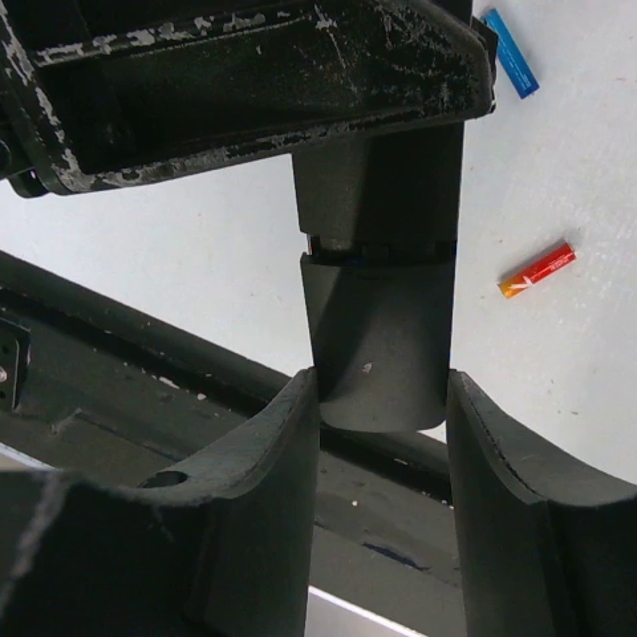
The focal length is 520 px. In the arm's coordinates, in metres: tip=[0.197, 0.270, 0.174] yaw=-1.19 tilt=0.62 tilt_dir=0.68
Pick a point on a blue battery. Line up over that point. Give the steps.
Blue battery: pixel (511, 59)
Spot straight below the gripper: (385, 380)
Error right in the image ≈ 0.030 m
Error up in the image ≈ 0.108 m
Image right, in the arm's axes = (cos(yaw), sin(yaw)) = (cos(-1.19), sin(-1.19)) = (0.372, -0.928)
Image up, in the arm's axes = (-sin(yaw), cos(yaw)) = (0.928, 0.372)
Move = error right · image right + error up · image up = 0.030 · (0.372, -0.928) + 0.108 · (0.928, 0.372) = (0.111, 0.012) m
Target = tip + move = (0.197, 0.270) + (0.111, 0.012) = (0.308, 0.282) m
Distance to move = √(0.111² + 0.012²) = 0.112 m
Lined up before the move (within 0.02 m)? 0.112 ≥ 0.02, so no
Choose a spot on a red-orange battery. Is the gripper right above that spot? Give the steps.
Red-orange battery: pixel (559, 258)
Spot straight below the gripper: (385, 380)
Error right in the image ≈ 0.061 m
Error up in the image ≈ 0.011 m
Image right, in the arm's axes = (cos(yaw), sin(yaw)) = (cos(-1.19), sin(-1.19)) = (0.372, -0.928)
Image up, in the arm's axes = (-sin(yaw), cos(yaw)) = (0.928, 0.372)
Move = error right · image right + error up · image up = 0.061 · (0.372, -0.928) + 0.011 · (0.928, 0.372) = (0.033, -0.053) m
Target = tip + move = (0.197, 0.270) + (0.033, -0.053) = (0.230, 0.217) m
Distance to move = √(0.033² + (-0.053)²) = 0.062 m
Lined up (within 0.02 m)? 0.062 ≥ 0.02, so no
